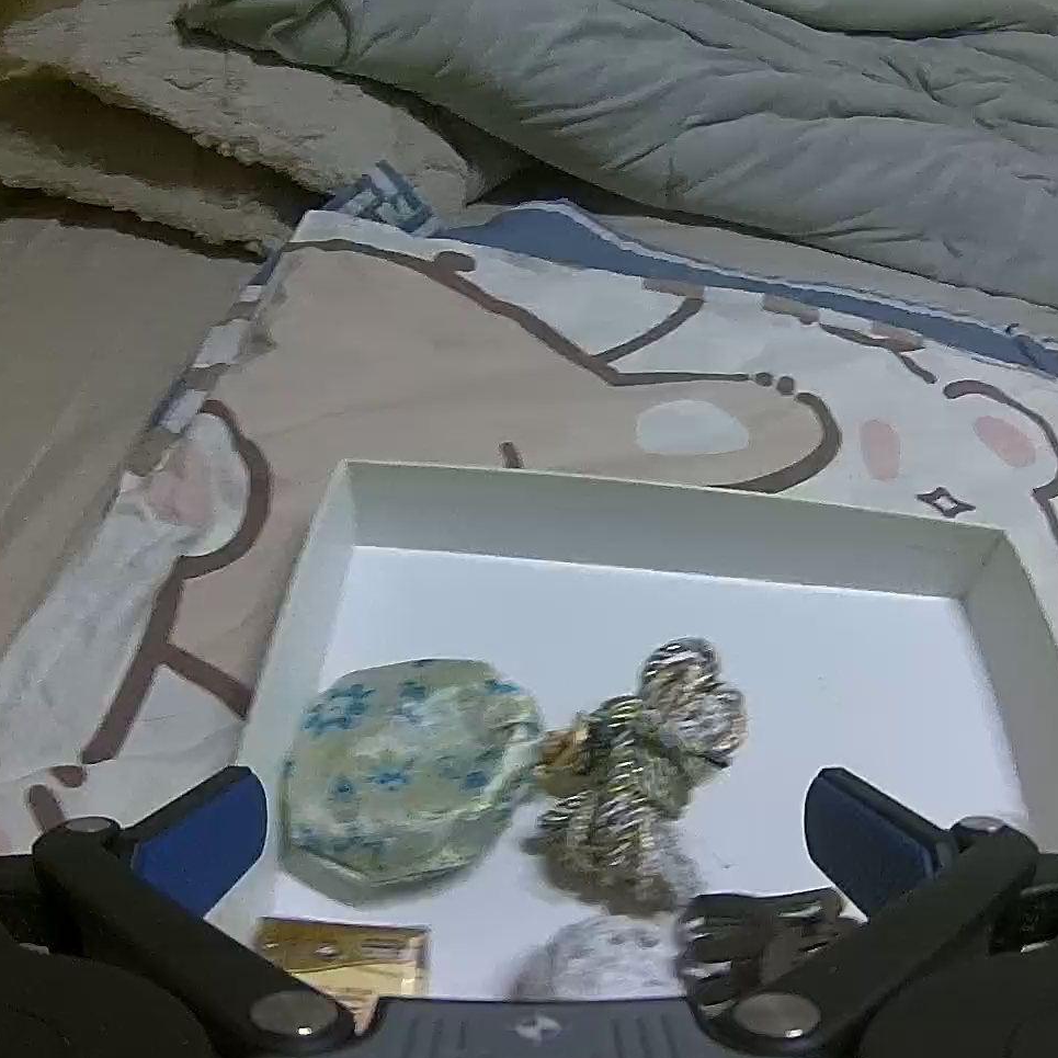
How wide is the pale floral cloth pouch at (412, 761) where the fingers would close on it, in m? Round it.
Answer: about 0.09 metres
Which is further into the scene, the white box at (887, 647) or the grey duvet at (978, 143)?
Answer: the grey duvet
